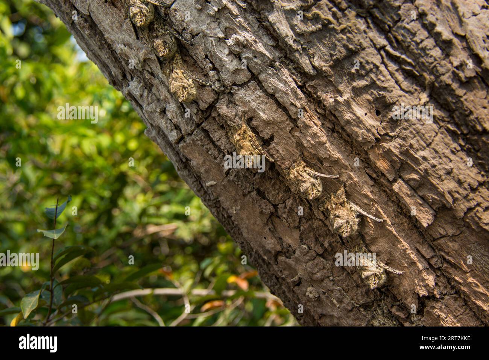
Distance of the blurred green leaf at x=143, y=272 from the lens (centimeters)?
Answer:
92.6 cm
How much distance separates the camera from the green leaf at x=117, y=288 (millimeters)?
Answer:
872 mm
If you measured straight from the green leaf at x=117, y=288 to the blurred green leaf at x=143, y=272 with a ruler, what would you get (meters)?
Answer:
0.066 m
